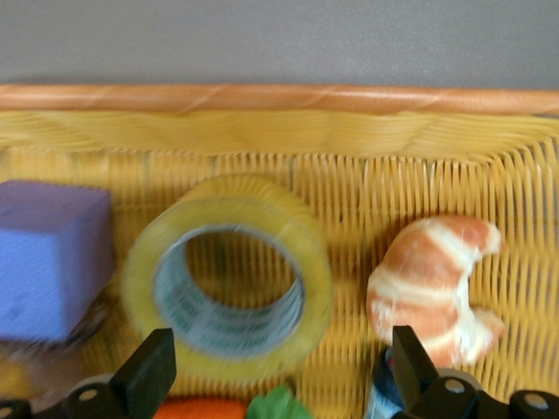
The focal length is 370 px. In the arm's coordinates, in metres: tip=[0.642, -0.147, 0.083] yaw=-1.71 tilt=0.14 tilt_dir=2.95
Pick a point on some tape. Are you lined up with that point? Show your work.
Tape: at (228, 276)
Where the gripper would land: (292, 256)
Gap right in the image ~ -0.042 m
Gap up in the image ~ -0.014 m
Image right, in the arm's axes = (cos(yaw), sin(yaw)) = (cos(-1.71), sin(-1.71)) = (-0.139, -0.990)
Image up, in the arm's axes = (-sin(yaw), cos(yaw)) = (0.990, -0.139)
Move = gap right * image right + gap up * image up = -0.042 * (-0.139, -0.990) + (-0.014) * (0.990, -0.139) = (-0.008, 0.044) m
Target = tip + move = (0.642, -0.147) + (-0.008, 0.044) = (0.634, -0.103) m
Distance to move = sqrt((-0.008)**2 + 0.044**2) = 0.045 m
Lined up (within 0.02 m)? 0.045 >= 0.02, so no
